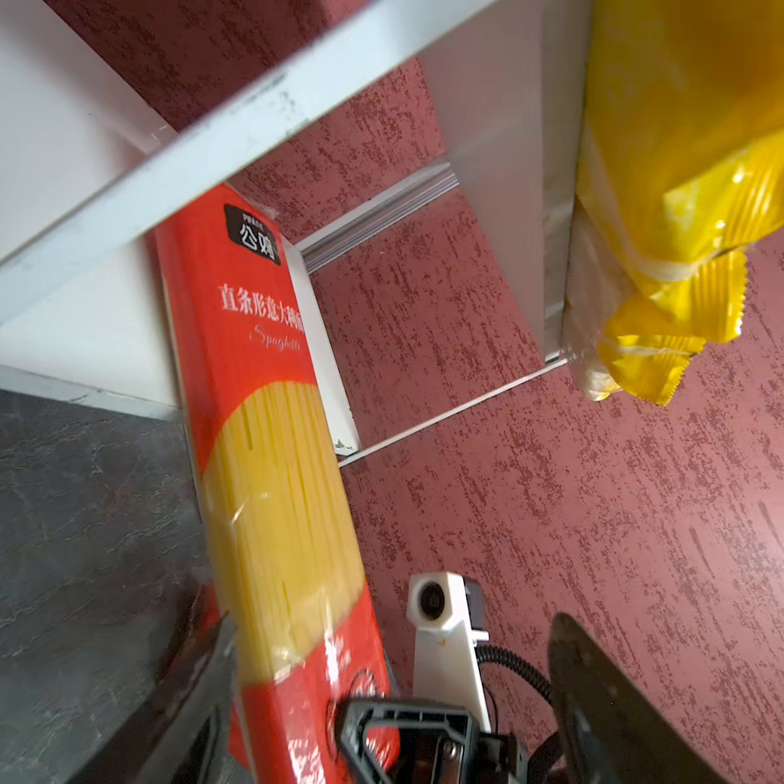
(1) Distance from the end of the fingers to the pack near (278, 489), please. Reply in plain English.
Solution: The pack near (278, 489) lies roughly 122mm from the fingertips.
